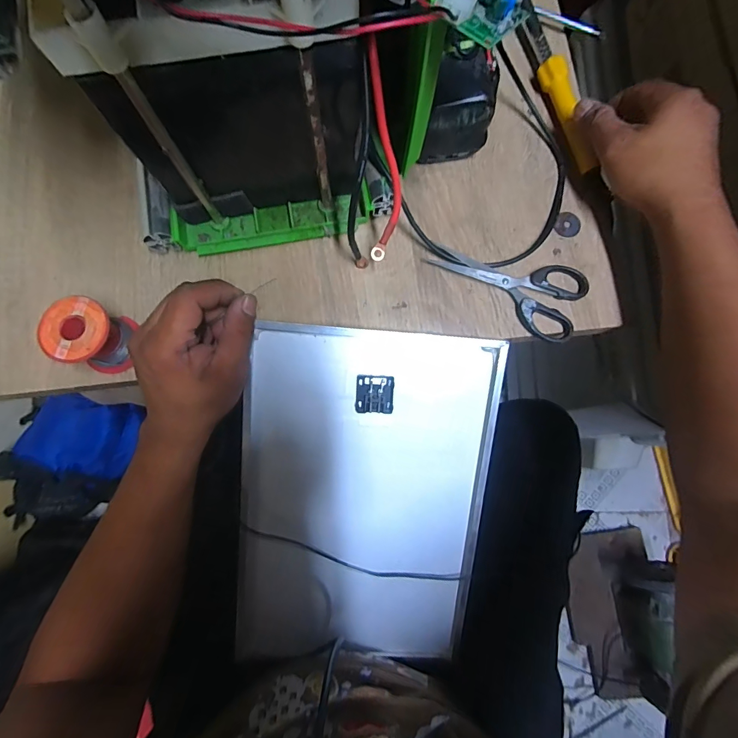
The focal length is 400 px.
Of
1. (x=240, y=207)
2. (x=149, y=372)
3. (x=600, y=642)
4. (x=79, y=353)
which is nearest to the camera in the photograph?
(x=149, y=372)

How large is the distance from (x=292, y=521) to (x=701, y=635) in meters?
0.31

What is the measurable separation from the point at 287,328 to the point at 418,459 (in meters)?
0.18

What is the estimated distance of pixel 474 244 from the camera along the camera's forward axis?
0.38m

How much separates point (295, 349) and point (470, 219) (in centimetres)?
21.2

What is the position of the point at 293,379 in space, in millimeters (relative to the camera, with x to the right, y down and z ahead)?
(-69, 10, 362)

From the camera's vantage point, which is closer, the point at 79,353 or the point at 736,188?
the point at 79,353

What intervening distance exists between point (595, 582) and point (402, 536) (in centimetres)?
87.3

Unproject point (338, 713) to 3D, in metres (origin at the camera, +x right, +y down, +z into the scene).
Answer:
(-0.025, 0.280, 0.322)

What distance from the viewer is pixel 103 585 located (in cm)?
31.2

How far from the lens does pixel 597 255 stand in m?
0.38

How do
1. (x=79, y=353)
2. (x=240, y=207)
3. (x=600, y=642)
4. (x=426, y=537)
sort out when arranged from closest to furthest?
(x=79, y=353) → (x=240, y=207) → (x=426, y=537) → (x=600, y=642)

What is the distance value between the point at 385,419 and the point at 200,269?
8.84 inches

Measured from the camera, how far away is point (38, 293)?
37.2cm

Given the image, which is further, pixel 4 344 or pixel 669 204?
pixel 4 344

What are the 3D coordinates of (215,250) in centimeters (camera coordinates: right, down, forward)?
(-14.4, -11.1, 37.0)

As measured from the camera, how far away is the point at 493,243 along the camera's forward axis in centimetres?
38.2

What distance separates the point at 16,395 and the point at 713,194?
60.1cm

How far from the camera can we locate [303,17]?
7.83 inches

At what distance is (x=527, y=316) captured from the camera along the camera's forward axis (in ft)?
1.19

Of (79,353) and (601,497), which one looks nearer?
(79,353)

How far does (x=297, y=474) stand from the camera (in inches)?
15.06

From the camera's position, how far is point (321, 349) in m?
0.36
